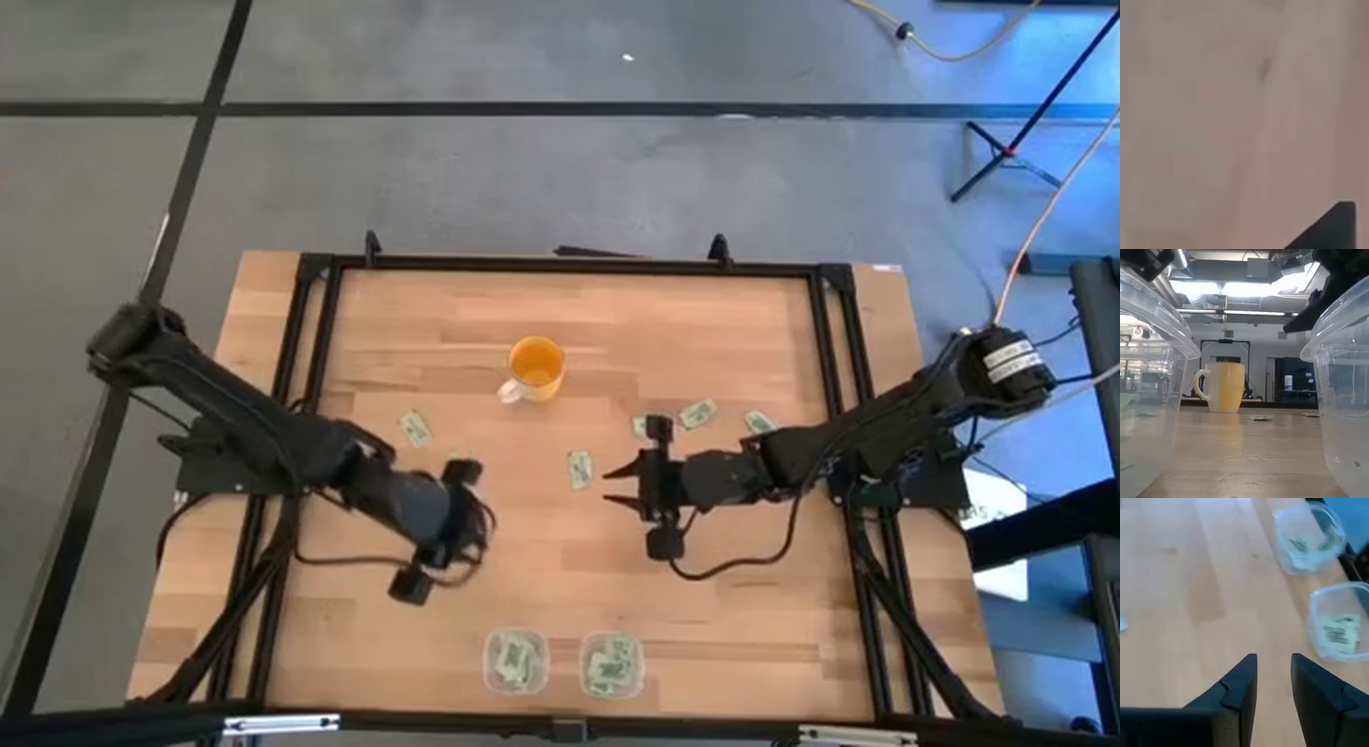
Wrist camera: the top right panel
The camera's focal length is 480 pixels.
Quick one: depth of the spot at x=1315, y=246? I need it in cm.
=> 8.1
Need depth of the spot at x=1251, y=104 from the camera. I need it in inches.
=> 11.5
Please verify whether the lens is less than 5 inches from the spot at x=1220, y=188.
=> No
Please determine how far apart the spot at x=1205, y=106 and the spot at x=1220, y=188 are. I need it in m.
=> 0.058
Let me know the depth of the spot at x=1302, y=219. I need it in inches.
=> 9.4
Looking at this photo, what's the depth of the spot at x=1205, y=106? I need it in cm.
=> 28.9
